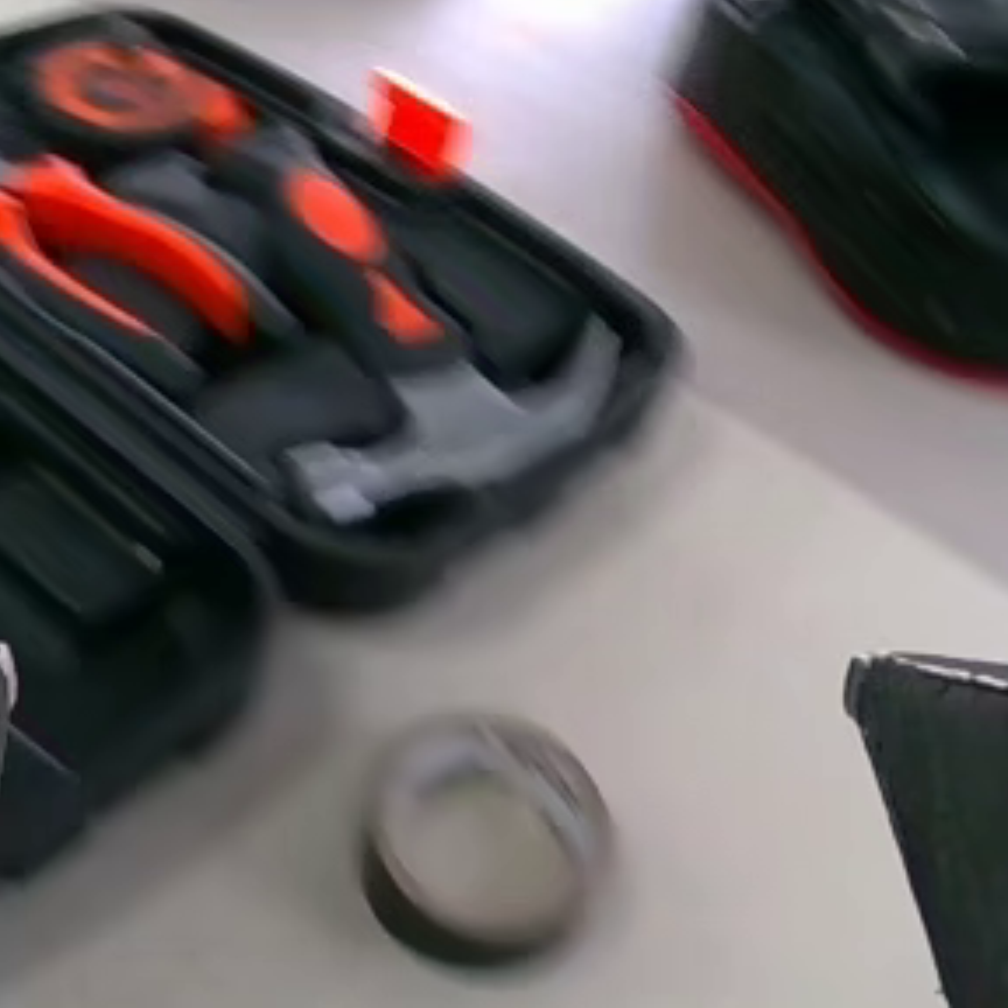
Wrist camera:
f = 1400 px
What's the camera depth reading for the small black tape roll at pixel (484, 834), in mm? Just the number.
Answer:
263
How broad is the small black tape roll at pixel (484, 834), in mm? Just the number.
Answer:
49
